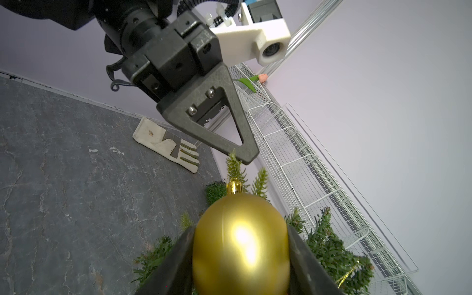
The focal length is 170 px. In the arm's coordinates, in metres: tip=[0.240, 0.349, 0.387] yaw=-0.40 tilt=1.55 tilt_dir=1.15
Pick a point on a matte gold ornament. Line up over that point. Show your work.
Matte gold ornament: at (240, 245)
Spot straight below the gripper: (238, 237)
Gap right in the image ~ -0.013 m
Gap up in the image ~ -0.015 m
Image right, in the arm's axes = (cos(yaw), sin(yaw)) = (cos(-0.40), sin(-0.40)) = (0.921, -0.389)
Image up, in the arm's axes = (-sin(yaw), cos(yaw)) = (0.389, 0.921)
Move = gap right * image right + gap up * image up = -0.013 * (0.921, -0.389) + (-0.015) * (0.389, 0.921) = (-0.018, -0.009) m
Goal = tip + move = (0.240, 0.349) + (-0.018, -0.009) = (0.222, 0.340) m
Length of the move = sqrt((-0.018)**2 + (-0.009)**2) = 0.02012 m
Lined up before moving (within 0.02 m)? 0.02012 >= 0.02, so no
